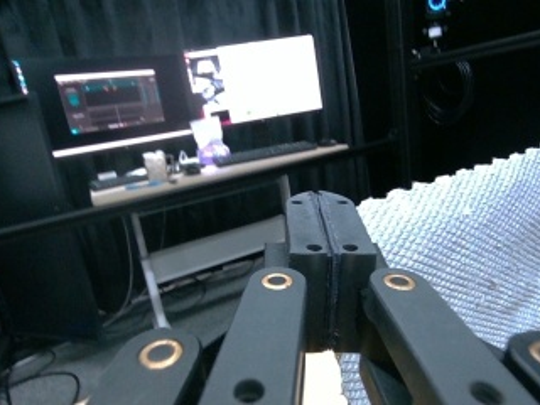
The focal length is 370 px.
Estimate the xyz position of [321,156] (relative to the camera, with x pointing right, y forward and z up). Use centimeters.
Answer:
(18.5, 131.4, 16.7)

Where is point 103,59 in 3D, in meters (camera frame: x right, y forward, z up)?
(-0.650, 1.445, 0.558)

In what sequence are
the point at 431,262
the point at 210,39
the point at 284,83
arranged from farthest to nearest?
the point at 210,39 → the point at 284,83 → the point at 431,262

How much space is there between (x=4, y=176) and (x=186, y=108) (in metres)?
0.760

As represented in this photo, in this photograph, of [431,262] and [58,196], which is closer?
[431,262]

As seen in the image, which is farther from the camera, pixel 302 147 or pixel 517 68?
pixel 302 147

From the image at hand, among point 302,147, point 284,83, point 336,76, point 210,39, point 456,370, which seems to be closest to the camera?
point 456,370

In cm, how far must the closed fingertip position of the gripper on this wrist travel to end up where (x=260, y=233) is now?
176.9

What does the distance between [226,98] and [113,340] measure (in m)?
1.235

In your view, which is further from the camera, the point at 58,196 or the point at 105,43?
the point at 105,43

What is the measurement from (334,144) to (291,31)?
99.8cm

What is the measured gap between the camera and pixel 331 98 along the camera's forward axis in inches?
94.65

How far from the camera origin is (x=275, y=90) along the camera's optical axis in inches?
67.02

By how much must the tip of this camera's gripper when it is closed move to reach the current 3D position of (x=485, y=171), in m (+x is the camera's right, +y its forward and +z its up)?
(0.099, 0.073, 0.024)

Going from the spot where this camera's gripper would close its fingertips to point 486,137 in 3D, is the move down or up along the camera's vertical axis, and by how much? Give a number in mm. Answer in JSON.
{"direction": "up", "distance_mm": 243}

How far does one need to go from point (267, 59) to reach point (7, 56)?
1.145m

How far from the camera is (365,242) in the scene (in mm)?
84

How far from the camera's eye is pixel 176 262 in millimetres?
1689

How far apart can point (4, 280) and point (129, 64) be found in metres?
1.081

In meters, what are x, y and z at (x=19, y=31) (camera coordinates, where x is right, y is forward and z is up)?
(-1.106, 1.638, 0.757)

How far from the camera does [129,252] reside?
189.6 centimetres

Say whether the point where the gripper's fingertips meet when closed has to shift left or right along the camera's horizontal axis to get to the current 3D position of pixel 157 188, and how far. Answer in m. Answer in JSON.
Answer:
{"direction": "left", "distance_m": 0.374}

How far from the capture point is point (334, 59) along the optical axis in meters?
2.363

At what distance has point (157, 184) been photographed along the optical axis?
4.019 ft

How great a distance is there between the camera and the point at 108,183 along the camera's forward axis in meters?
1.349

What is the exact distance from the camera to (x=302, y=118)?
2.298m

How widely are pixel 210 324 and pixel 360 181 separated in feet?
4.838
